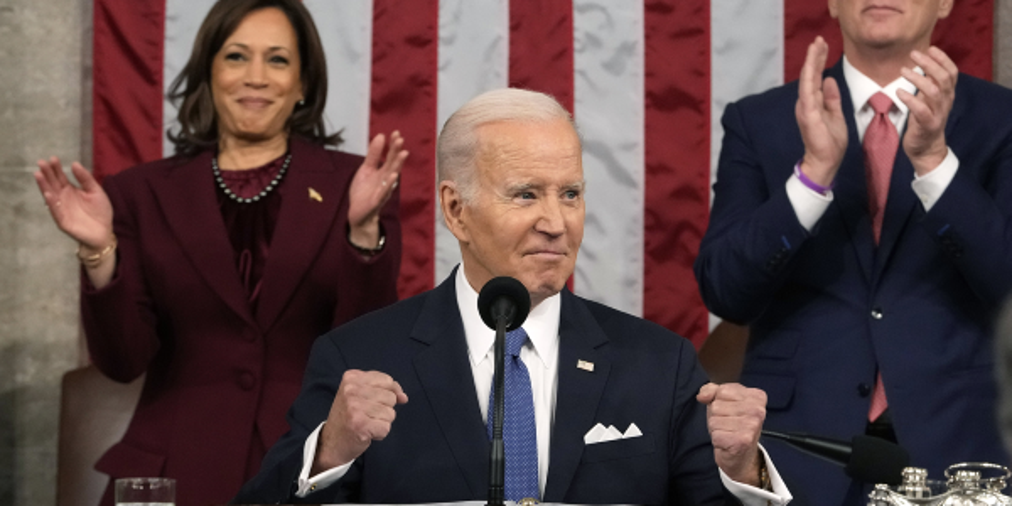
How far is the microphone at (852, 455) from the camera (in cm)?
876.9
